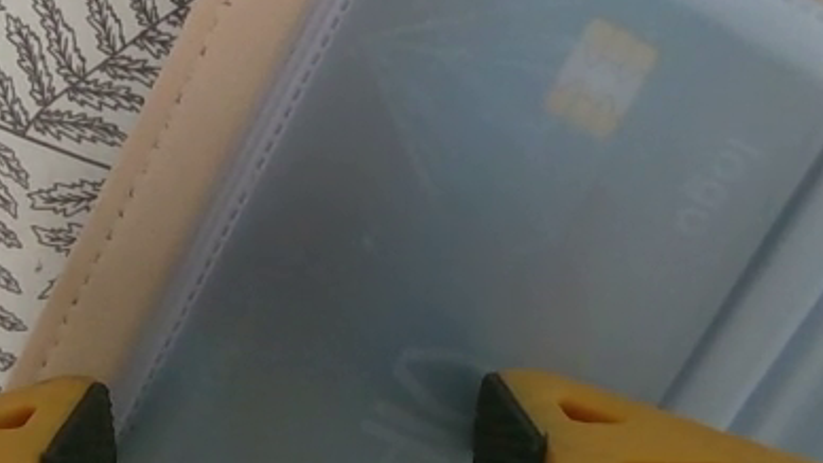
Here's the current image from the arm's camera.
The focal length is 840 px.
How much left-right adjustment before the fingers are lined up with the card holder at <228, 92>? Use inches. Left by 0.3 in.
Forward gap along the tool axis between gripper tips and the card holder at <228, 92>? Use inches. 0.8 in.
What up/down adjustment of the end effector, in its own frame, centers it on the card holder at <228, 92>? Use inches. Up by 1.2 in.
